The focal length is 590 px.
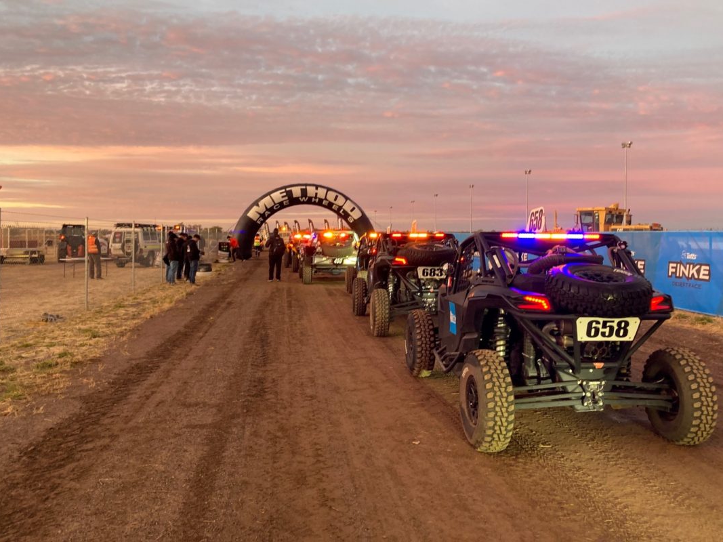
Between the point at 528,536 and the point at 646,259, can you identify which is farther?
the point at 646,259

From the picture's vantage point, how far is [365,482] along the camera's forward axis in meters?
4.23

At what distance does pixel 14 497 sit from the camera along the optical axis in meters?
4.02

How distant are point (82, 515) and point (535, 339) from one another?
3.49 m

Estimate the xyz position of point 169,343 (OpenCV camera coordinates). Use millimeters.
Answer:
(-3189, 1201, 9844)

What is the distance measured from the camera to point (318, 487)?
13.6 feet

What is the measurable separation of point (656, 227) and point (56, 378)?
95.6 ft

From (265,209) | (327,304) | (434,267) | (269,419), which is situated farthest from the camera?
(265,209)

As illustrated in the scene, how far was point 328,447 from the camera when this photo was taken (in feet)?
16.2

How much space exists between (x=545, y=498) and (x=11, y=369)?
7.07 meters

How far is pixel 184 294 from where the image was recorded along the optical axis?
17544mm

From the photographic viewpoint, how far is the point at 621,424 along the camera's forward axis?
218 inches

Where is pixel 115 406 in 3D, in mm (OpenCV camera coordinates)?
(-2569, 1413, 6193)

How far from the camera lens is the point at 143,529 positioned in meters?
3.57

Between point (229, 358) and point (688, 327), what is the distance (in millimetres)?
9447

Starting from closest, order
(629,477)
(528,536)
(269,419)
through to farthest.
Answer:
(528,536)
(629,477)
(269,419)

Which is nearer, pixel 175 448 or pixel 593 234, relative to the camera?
pixel 175 448

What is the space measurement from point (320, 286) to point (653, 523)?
16804 mm

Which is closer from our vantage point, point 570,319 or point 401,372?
point 570,319

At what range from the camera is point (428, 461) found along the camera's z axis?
4.61m

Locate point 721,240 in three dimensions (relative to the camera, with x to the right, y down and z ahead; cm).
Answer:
(809, -69, 1310)

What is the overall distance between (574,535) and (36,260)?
3612 centimetres

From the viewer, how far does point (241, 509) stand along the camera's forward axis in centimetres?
382
